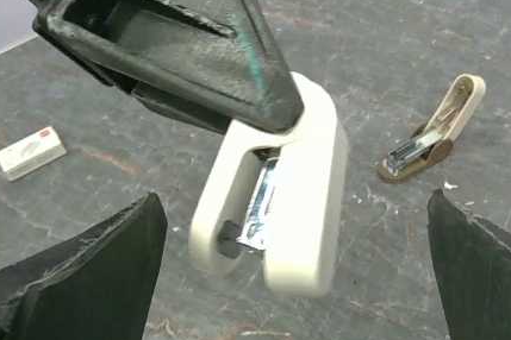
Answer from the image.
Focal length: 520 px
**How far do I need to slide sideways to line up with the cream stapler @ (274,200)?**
0.6 centimeters left or so.

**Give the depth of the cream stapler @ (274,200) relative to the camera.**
Maybe 14.8 centimeters.

